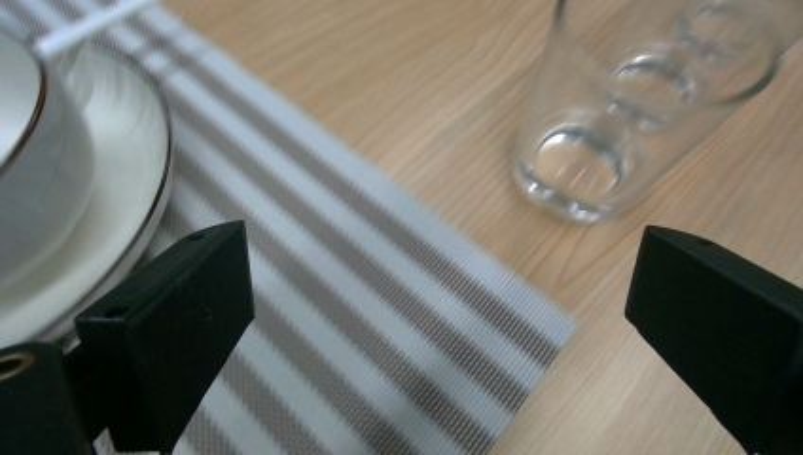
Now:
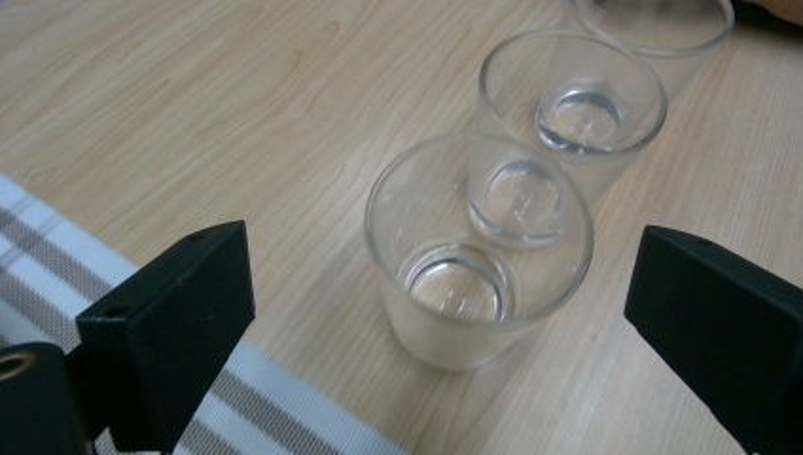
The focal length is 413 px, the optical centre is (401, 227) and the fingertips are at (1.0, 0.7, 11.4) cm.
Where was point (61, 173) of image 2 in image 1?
[213, 10]
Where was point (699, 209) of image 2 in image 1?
out of view
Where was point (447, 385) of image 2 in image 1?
[564, 233]
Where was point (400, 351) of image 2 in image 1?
[519, 199]
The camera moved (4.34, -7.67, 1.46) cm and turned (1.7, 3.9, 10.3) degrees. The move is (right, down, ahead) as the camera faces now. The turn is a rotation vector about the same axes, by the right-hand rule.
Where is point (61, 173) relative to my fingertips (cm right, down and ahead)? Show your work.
In image 1: (213, 10)
Lens distortion: small
Corrected for the turn = (213, 10) rotated by (-1.7, -3.9, -10.3) degrees = (145, 58)
Parallax in y = 58 − 173 = -115 px
Pixels from centre = 58 − 227 = -169 px
Depth = (focal length × move down − pixels from centre × move ahead) / parallax = (413 × (-7.67) − (-169) × 1.46) / (-115) = (-3167.71 − (-246.74)) / (-115) = -2920.97 / (-115) = 25.4 cm
Right of the camera ≈ -21.2 cm
Down from the camera ≈ -3.4 cm
Offset = (right, down, depth) − fingertips = (-21.2, -3.4, 25.4) − (1.0, 0.7, 11.4) = (-22.2, -4.1, 14.0) cm
Between the fingers? no
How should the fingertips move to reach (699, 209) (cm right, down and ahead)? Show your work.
In image 1: out of view, so can't triangulate
Depth by eye ≈ 23.2 cm
Right of the camera ≈ 17.0 cm
Down from the camera ≈ -1.1 cm
Offset = (right, down, depth) − fingertips = (17.0, -1.1, 23.2) − (1.0, 0.7, 11.4) = (16.0, -1.8, 11.8) cm
Between the fingers? no
